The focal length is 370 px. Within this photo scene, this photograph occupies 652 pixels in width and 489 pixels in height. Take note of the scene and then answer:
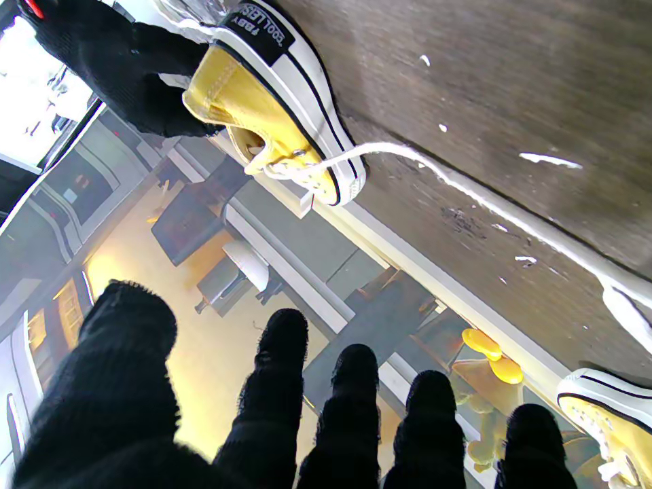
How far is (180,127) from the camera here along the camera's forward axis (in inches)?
12.85

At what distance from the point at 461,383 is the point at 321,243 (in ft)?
1.021

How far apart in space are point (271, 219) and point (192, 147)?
306 millimetres

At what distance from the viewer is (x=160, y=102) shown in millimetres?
310

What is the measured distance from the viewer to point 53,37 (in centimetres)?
25.3

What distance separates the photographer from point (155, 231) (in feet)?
2.670

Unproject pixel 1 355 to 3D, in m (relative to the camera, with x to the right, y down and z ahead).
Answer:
(-0.787, 0.269, 0.906)

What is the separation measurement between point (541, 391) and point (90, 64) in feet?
1.783

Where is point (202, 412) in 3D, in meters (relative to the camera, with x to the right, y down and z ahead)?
(-0.210, 0.286, 0.625)

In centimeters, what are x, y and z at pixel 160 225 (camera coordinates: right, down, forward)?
(-35.4, -3.9, 81.3)

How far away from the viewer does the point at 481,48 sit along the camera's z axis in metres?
0.110

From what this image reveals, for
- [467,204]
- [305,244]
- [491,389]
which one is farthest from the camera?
[305,244]

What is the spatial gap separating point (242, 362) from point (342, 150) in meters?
0.457

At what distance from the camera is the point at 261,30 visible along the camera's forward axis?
0.219m

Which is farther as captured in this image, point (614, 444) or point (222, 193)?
point (222, 193)

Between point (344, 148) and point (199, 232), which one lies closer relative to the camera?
point (344, 148)

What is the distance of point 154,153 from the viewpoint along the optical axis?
907mm

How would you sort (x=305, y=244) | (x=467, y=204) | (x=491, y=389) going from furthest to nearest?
(x=305, y=244)
(x=491, y=389)
(x=467, y=204)

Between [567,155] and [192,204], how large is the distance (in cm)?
77.0

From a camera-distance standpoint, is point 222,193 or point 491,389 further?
point 222,193

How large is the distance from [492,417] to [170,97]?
1.612 ft

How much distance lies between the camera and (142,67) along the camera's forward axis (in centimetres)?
27.5

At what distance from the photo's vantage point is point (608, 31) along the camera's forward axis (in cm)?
7.6
